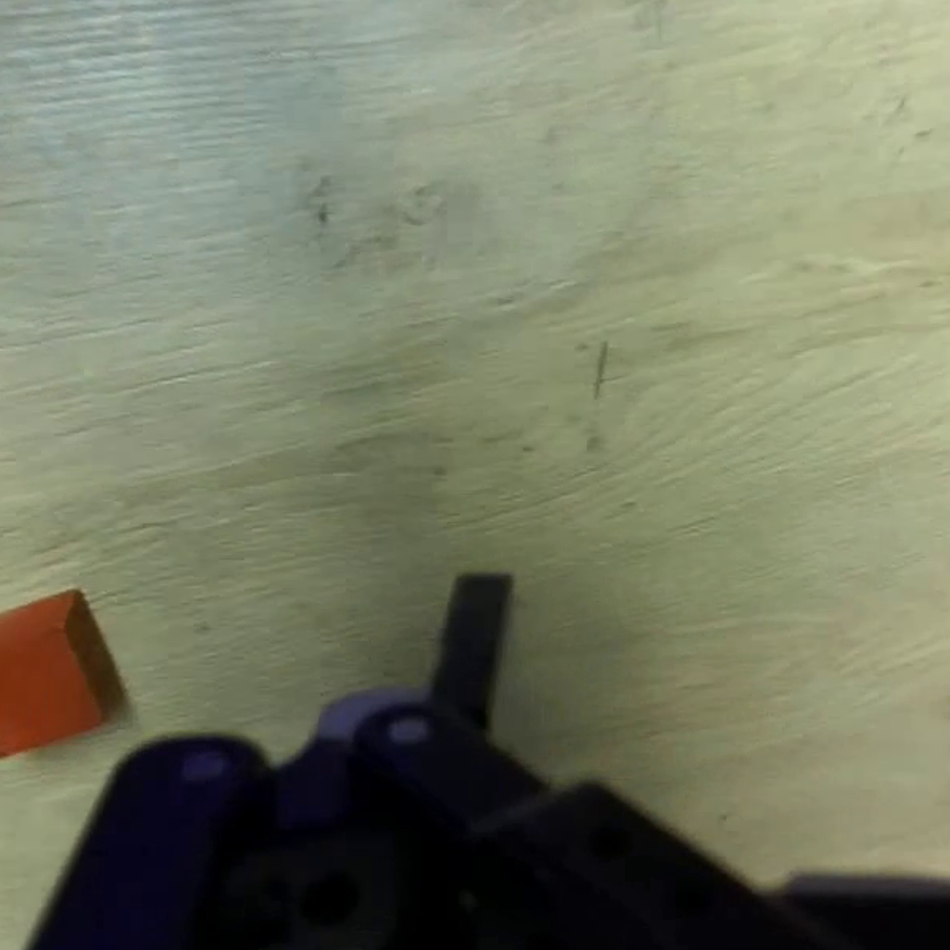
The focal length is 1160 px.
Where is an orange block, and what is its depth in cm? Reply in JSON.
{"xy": [27, 666], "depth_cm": 39.9}
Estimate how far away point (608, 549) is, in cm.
47.8
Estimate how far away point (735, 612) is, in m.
0.50
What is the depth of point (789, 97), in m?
0.45
